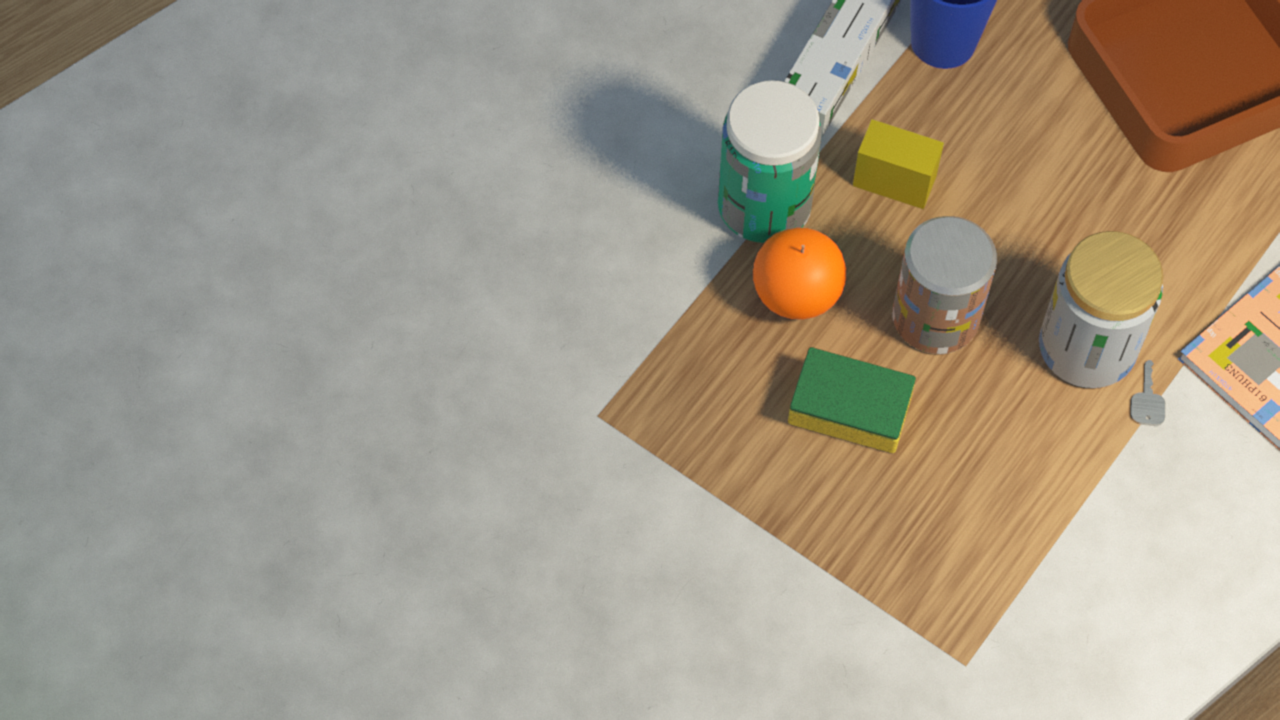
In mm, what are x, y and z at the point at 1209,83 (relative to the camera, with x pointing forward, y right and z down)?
(2118, 508, -247)

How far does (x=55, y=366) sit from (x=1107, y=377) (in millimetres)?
875

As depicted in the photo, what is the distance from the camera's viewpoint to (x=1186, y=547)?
1.915m

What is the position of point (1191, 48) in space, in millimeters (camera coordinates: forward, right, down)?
(2135, 496, -280)

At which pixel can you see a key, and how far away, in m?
[1148,402], 1.970 m

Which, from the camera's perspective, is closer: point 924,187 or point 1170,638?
point 1170,638

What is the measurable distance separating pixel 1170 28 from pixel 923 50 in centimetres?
23.1

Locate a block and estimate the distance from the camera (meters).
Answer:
(897, 164), 2.015 meters

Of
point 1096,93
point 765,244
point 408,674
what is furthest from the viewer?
point 1096,93

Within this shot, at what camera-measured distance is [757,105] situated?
1941mm

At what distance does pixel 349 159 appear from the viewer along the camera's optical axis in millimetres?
2079

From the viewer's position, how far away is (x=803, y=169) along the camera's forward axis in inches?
76.66

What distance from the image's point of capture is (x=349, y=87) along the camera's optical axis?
211.4 cm

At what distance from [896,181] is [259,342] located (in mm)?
559

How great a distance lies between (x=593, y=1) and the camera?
7.083 feet

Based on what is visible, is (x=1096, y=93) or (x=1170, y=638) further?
(x=1096, y=93)

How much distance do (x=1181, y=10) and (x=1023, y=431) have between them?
45.7 cm

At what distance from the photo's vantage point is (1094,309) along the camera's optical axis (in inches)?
73.65

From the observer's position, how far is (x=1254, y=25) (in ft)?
7.044
